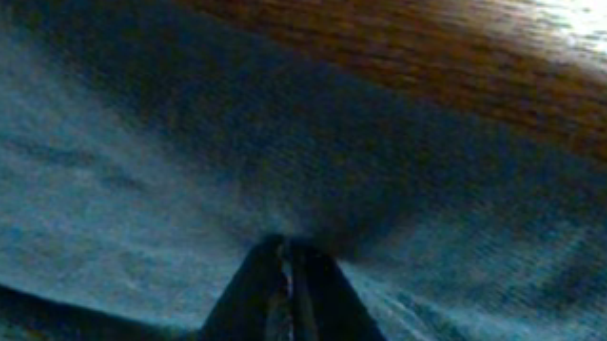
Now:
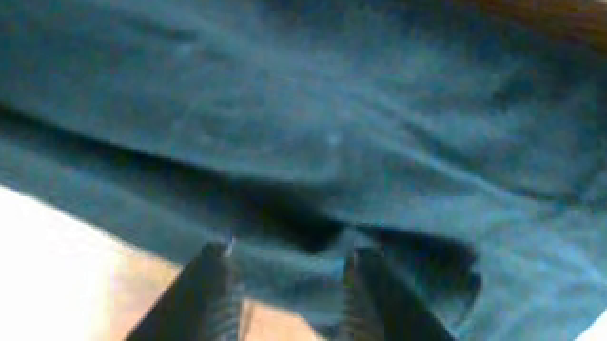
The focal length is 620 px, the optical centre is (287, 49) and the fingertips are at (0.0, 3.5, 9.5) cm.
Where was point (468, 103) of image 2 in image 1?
[498, 298]
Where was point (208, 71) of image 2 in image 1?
[120, 201]
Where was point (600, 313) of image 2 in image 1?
out of view
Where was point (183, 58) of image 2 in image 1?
[83, 184]
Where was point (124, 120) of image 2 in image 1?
[18, 259]
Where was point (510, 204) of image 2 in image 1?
out of view
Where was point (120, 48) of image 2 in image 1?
out of view
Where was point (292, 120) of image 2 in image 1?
[234, 263]
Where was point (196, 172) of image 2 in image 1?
[123, 326]
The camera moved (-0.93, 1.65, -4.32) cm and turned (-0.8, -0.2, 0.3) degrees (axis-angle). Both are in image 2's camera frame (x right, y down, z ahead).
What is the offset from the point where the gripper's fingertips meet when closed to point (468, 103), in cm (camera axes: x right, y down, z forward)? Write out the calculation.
Same point in image 1: (498, 298)
Lens distortion: small
With the camera's turn undone = (498, 298) rotated by (0.8, 0.2, -0.3) degrees = (501, 287)
Shift in y = 287 - 103 = 184 px
Pixels from centre = 287 - 49 = 238 px
Depth = (focal length × move down - pixels from centre × move ahead) / shift = (620 × 1.65 - 238 × (-4.32)) / 184 = (1023 - (-1028.16)) / 184 = 2051.16 / 184 = 11.1 cm
Right of the camera = (x - centre x) × depth / focal length = (468 - 287) × 11.1 / 620 = 3.2 cm
Down from the camera = (y - centre y) × depth / focal length = (103 - 49) × 11.1 / 620 = 1.0 cm
Offset = (right, down, depth) - fingertips = (3.2, 1.0, 11.1) - (0.0, 3.5, 9.5) = (3.2, -2.5, 1.6) cm
Between the fingers? no
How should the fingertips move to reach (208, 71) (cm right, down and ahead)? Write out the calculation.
Same point in image 1: (120, 201)
Lens distortion: small
With the camera's turn undone = (120, 201) rotated by (0.8, 0.2, -0.3) degrees = (124, 193)
Shift in y = 193 - 71 = 122 px
Pixels from centre = 193 - 49 = 144 px
Depth = (focal length × move down - pixels from centre × move ahead) / shift = (620 × 1.65 - 144 × (-4.32)) / 122 = (1023 - (-622.08)) / 122 = 1645.08 / 122 = 13.5 cm
Right of the camera = (x - centre x) × depth / focal length = (208 - 287) × 13.5 / 620 = -1.7 cm
Down from the camera = (y - centre y) × depth / focal length = (71 - 49) × 13.5 / 620 = 0.5 cm
Offset = (right, down, depth) - fingertips = (-1.7, 0.5, 13.5) - (0.0, 3.5, 9.5) = (-1.7, -3.0, 4.0) cm
Between the fingers? no
